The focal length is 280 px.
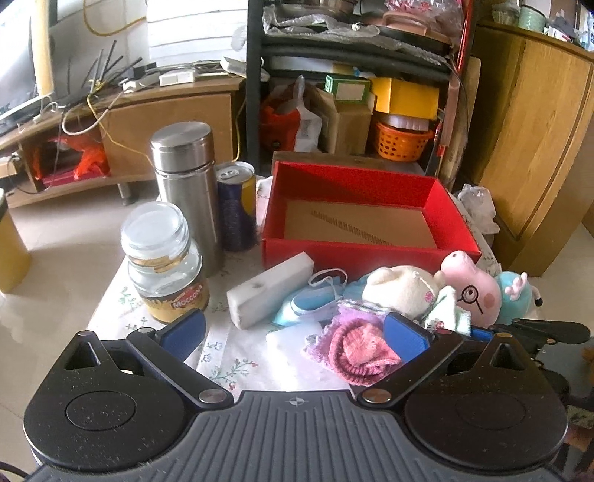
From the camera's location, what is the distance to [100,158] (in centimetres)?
71.0

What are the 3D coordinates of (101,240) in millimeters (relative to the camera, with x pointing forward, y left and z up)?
(763, 652, 34)

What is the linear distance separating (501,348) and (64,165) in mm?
1156

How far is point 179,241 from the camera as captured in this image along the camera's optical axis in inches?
9.05

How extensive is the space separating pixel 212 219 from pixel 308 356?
0.18m

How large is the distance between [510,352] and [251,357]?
0.26 meters

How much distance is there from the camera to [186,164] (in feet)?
0.76

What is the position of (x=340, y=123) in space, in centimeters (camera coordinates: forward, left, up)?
(78.3, -13.7, 38.9)

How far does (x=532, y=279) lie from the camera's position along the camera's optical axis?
0.74 m

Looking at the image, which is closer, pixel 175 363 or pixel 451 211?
pixel 175 363

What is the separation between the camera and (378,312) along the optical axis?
9.49 inches

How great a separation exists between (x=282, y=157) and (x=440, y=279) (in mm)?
481

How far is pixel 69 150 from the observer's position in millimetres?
676

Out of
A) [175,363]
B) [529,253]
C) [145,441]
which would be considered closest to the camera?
[145,441]

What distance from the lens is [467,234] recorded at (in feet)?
1.12

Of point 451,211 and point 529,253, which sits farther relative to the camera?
point 529,253

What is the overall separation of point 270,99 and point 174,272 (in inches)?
27.94

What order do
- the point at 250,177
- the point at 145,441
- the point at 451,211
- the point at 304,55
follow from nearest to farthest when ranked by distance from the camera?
the point at 145,441 < the point at 250,177 < the point at 451,211 < the point at 304,55

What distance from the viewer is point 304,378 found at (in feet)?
0.87

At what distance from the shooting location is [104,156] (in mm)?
711

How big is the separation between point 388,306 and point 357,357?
0.196 ft

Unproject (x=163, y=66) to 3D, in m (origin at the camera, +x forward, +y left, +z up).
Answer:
(0.726, 0.459, 0.638)

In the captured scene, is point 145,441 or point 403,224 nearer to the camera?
point 145,441
